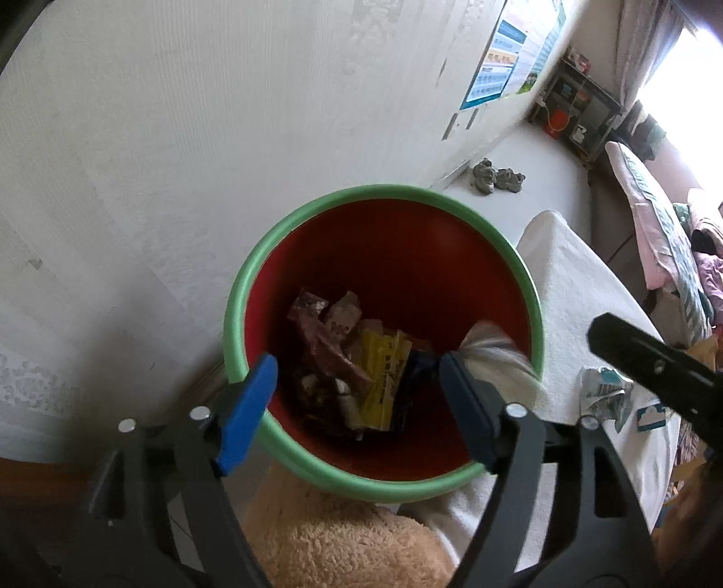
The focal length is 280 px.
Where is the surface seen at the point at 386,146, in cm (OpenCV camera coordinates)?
(4.6, -23.9, 44.0)

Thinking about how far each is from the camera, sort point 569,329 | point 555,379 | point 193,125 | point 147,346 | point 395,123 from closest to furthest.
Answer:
point 193,125
point 555,379
point 569,329
point 147,346
point 395,123

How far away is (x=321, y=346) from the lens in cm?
29.1

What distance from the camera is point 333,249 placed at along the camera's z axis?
0.27 m

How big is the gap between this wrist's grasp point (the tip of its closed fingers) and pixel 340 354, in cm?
16.8

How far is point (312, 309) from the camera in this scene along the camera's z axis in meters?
0.28

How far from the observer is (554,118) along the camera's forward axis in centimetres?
161.7

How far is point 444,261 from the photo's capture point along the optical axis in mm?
273

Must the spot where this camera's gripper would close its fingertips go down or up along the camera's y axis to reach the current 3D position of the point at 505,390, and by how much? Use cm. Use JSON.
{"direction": "down", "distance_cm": 4.3}

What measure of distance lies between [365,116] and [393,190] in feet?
0.57

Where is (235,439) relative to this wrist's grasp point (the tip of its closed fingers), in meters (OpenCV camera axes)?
(-0.036, 0.010, -0.065)

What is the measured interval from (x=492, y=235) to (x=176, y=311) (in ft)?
1.19

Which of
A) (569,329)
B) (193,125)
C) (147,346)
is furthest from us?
(147,346)

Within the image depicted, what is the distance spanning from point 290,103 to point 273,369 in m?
0.24

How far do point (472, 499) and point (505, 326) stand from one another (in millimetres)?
155

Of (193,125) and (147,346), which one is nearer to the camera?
(193,125)

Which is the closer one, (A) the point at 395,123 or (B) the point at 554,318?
(B) the point at 554,318

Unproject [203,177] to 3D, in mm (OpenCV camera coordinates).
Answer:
(-141, -97, 209)

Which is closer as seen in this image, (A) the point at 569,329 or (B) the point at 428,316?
(A) the point at 569,329

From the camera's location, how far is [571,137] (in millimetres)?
1640

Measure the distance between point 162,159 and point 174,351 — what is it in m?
0.29

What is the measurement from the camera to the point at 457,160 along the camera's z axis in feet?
2.89

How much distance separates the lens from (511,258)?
21.9cm

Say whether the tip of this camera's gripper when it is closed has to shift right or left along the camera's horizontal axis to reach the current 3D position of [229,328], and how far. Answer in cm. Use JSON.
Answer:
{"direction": "left", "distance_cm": 7.8}

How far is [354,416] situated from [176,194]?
0.904 ft

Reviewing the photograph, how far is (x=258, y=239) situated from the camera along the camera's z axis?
1.129 feet

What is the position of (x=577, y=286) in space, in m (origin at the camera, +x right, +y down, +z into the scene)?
(0.274, 0.002, 0.271)
